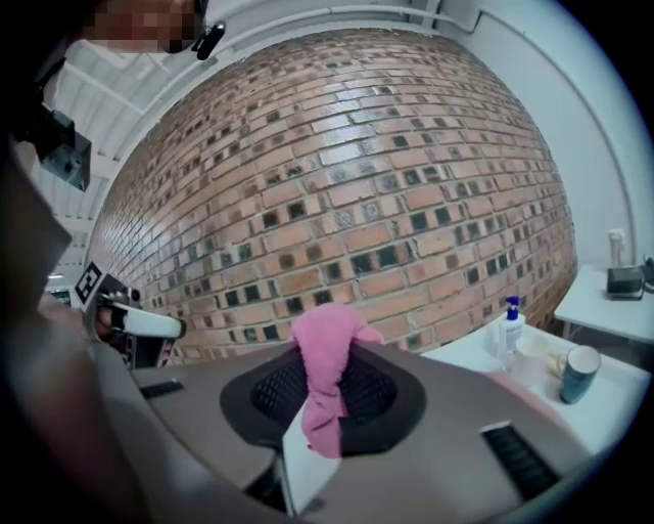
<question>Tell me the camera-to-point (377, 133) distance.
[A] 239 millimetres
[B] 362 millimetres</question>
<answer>[B] 362 millimetres</answer>
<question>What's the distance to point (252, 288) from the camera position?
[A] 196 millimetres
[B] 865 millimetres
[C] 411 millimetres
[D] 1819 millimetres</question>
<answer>[C] 411 millimetres</answer>
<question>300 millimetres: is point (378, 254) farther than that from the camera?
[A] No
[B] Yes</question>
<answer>[B] Yes</answer>
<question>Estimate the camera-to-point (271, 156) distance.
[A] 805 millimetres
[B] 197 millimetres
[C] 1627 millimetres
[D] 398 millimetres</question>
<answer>[D] 398 millimetres</answer>
